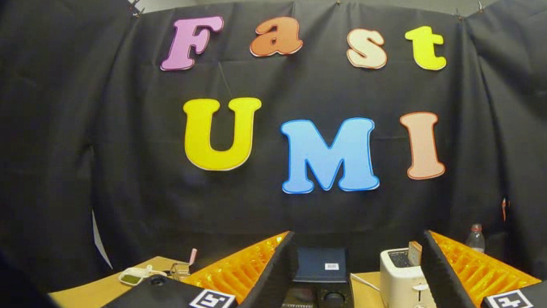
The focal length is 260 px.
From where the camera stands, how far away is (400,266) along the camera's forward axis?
50.2cm

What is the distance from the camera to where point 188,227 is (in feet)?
3.044

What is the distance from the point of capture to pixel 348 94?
0.917 meters

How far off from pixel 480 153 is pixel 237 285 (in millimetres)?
1001

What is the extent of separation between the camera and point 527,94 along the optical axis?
52.6 centimetres

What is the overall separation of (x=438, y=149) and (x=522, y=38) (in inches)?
24.08

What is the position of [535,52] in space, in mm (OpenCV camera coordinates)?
(830, -381, 459)

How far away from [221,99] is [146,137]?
380 millimetres

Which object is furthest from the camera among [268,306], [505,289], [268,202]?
[268,202]

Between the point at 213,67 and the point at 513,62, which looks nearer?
the point at 513,62

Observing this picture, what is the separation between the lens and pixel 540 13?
1.270 feet

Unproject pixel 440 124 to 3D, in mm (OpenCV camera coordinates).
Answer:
(631, -121, 839)

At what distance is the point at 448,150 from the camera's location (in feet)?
2.699

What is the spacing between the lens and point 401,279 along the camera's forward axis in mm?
425

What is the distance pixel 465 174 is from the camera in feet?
2.547

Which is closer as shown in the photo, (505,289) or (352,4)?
(505,289)

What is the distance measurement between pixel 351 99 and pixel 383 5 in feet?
2.034

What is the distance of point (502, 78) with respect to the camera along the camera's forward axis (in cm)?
64.1

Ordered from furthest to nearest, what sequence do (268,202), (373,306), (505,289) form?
(268,202) > (373,306) > (505,289)

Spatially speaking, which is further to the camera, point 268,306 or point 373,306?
point 373,306

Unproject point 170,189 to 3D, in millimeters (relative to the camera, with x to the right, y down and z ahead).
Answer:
(-414, 162, 953)

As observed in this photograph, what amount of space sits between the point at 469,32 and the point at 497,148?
2.161 feet

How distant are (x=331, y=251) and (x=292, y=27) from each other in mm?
985
